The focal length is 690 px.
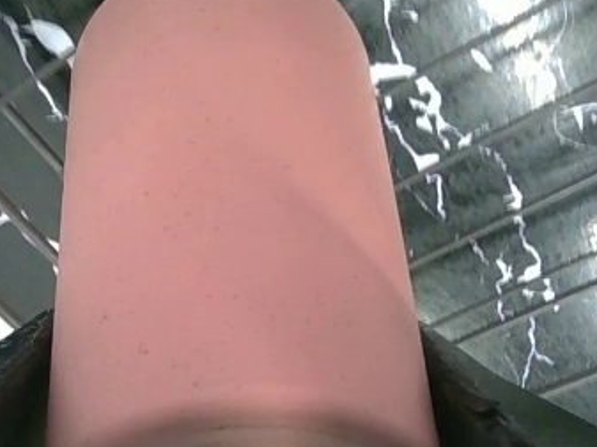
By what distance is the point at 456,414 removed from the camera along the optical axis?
0.335ft

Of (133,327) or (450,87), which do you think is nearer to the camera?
(133,327)

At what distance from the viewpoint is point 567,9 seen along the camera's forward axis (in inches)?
8.57

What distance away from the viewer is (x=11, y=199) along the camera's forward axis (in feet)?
0.805

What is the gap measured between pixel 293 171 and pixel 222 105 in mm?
19

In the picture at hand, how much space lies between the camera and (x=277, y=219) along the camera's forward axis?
10.7cm

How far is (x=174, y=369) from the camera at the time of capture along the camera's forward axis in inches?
3.56

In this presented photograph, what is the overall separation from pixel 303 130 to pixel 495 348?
207 millimetres

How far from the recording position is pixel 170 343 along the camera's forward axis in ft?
0.305

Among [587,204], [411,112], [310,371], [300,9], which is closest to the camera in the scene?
[310,371]

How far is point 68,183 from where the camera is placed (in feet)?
0.428

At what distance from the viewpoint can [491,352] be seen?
300 mm

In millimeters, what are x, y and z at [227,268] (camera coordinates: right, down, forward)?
(-10, 7, 100)

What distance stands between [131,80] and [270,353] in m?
0.066

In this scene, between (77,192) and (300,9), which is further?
(300,9)

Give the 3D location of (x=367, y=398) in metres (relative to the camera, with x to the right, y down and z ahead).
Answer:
(0.009, 0.024, 0.094)

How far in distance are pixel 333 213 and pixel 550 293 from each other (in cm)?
19.7

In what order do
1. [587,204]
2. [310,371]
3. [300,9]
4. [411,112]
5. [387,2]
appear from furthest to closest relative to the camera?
[587,204] → [411,112] → [387,2] → [300,9] → [310,371]

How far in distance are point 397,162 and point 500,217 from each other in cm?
4.7

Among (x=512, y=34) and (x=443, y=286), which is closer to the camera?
(x=512, y=34)

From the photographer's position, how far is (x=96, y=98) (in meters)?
0.135

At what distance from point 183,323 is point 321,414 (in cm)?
2.2

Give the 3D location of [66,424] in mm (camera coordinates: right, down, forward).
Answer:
(-33, 28, 95)
